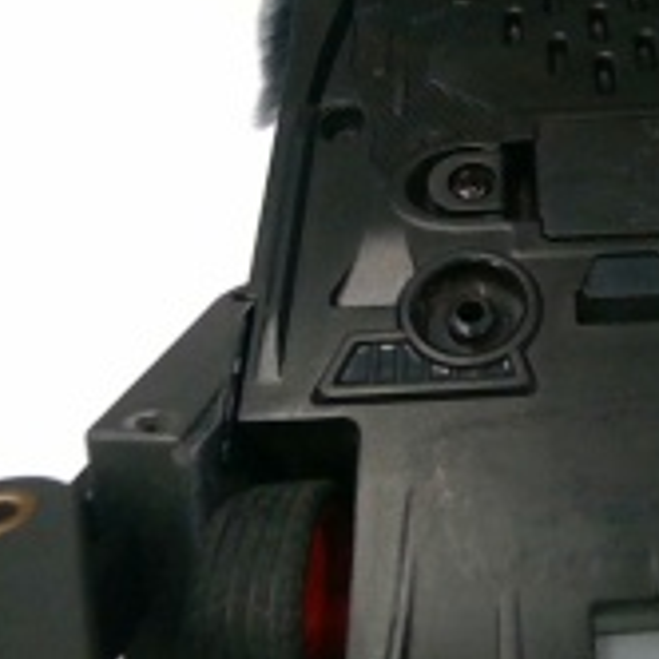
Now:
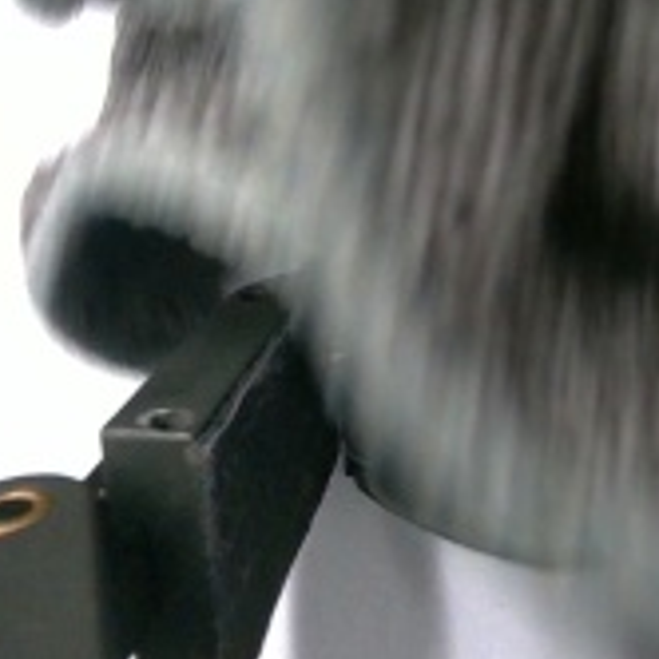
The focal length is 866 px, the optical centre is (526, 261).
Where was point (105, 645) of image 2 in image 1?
on the gripper
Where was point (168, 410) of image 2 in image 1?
on the gripper
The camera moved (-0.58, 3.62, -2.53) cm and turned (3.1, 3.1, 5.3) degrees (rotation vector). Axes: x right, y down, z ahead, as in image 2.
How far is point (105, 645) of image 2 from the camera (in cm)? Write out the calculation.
Match in image 1: it moves with the camera, so can't triangulate
Estimated depth ≈ 4.7 cm
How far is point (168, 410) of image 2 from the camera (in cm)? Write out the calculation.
Match in image 1: it moves with the camera, so can't triangulate
Estimated depth ≈ 6.4 cm
